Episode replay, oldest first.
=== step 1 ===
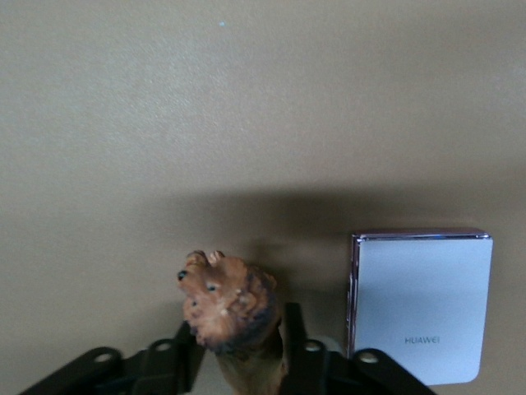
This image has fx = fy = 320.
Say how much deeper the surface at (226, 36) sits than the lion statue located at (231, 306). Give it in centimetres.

Roughly 4.7 centimeters.

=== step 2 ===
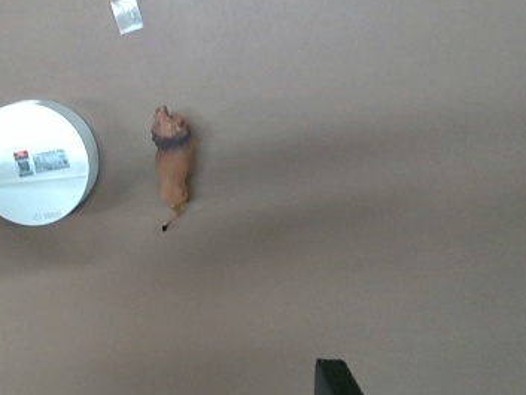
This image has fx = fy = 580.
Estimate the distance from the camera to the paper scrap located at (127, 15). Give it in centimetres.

It's about 51.4 centimeters away.

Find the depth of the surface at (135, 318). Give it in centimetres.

It's roughly 59.1 centimeters from the lens.

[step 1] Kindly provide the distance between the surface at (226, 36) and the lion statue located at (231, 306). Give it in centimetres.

Close to 12.8 centimeters.

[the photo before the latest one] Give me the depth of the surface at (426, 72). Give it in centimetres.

I'd estimate 16.4 centimeters.

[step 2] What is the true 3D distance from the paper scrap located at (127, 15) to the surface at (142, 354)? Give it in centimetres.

Just about 34.2 centimeters.

